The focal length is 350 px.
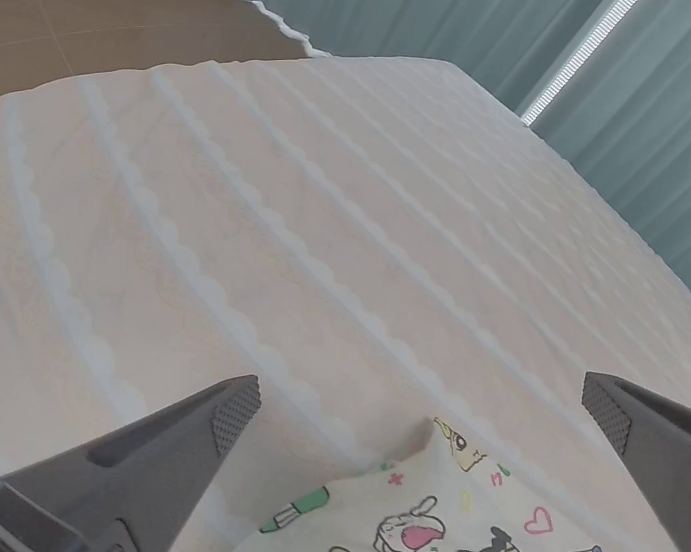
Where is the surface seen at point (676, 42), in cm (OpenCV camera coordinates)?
(101.7, -70.1, 59.6)

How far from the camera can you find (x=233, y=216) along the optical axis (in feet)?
0.844

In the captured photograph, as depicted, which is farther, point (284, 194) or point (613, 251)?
point (613, 251)

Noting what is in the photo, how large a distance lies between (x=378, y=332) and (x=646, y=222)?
1.309 m

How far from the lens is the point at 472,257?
0.347 metres

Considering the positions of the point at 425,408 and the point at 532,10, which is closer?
the point at 425,408

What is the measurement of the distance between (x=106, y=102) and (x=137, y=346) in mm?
223

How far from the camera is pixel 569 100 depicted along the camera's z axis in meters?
0.915

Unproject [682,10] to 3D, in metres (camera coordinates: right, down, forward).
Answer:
(1.011, -0.787, 0.526)

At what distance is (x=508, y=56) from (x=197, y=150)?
1.148 metres

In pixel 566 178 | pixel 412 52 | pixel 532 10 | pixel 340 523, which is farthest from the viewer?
pixel 412 52

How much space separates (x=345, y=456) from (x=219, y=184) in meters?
0.213

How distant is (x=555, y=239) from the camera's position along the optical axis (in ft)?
1.508

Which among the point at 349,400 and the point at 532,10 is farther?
the point at 532,10

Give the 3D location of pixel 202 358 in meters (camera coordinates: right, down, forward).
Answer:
(-0.081, 0.048, 0.196)

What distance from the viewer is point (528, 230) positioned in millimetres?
436

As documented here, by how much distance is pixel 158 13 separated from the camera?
1.097m

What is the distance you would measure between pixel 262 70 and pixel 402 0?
43.08 inches

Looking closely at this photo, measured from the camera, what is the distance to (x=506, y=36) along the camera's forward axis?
911 mm

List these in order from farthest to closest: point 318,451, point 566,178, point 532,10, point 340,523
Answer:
point 532,10 > point 566,178 > point 318,451 > point 340,523

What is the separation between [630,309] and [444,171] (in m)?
0.388

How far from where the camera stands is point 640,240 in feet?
2.313

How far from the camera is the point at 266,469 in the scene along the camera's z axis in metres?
0.176
